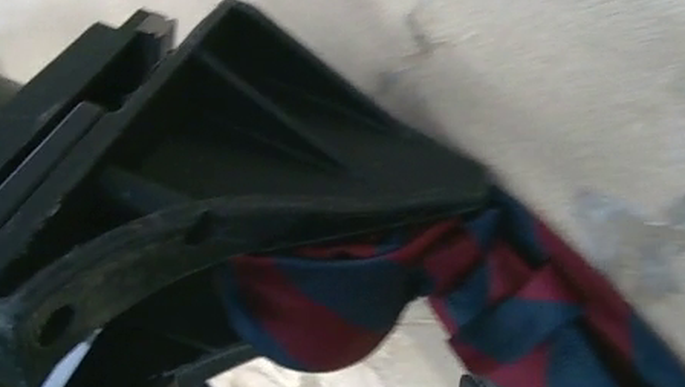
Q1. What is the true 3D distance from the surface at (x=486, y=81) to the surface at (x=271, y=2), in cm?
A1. 8.8 centimetres

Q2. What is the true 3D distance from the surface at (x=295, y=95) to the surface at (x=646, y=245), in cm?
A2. 9.0 centimetres

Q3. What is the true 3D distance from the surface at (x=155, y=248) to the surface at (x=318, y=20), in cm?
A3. 11.4 centimetres

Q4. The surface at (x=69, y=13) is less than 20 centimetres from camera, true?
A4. no

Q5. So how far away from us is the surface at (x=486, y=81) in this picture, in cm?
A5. 17.1 centimetres

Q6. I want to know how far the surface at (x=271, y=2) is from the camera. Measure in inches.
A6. 8.8 inches

